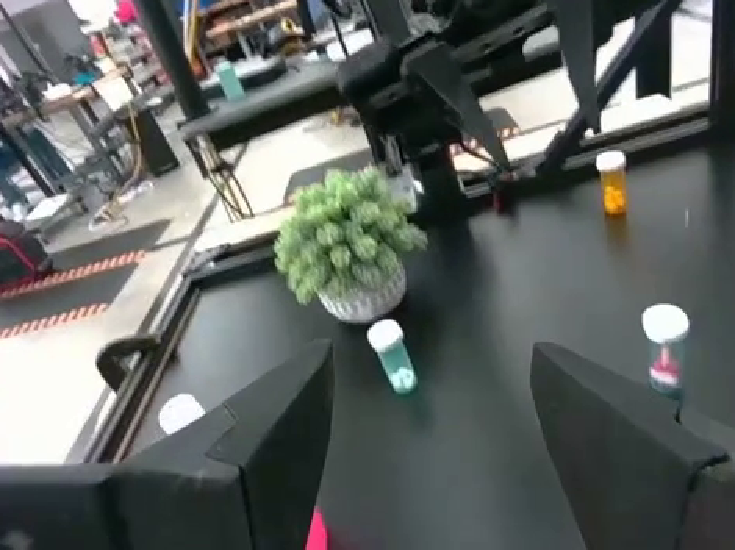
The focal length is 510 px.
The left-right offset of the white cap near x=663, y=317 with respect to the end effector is 17.9 centimetres to the right.
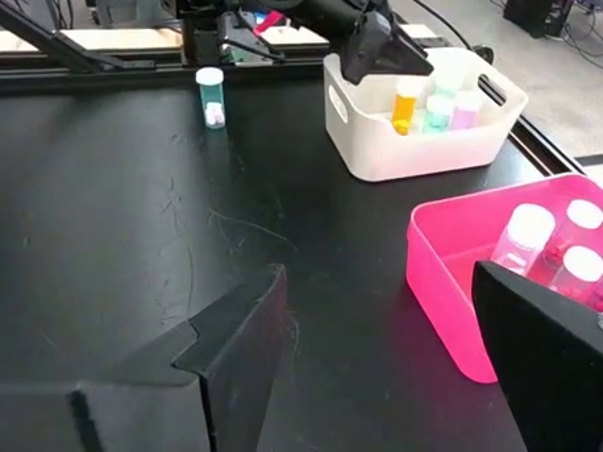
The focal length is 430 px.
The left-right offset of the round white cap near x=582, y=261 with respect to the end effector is 15.8 centimetres to the right.
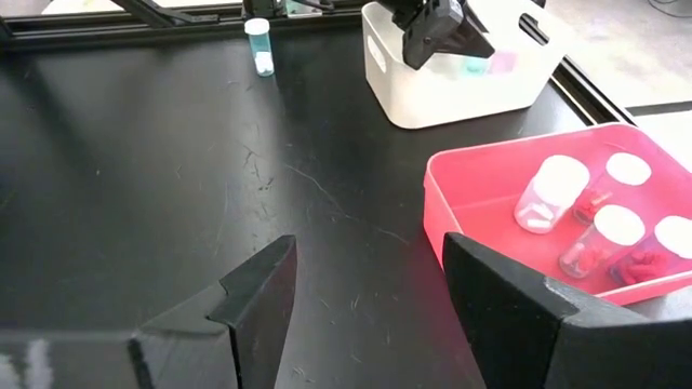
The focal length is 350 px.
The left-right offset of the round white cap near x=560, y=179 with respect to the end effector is 14.7 centimetres to the right.
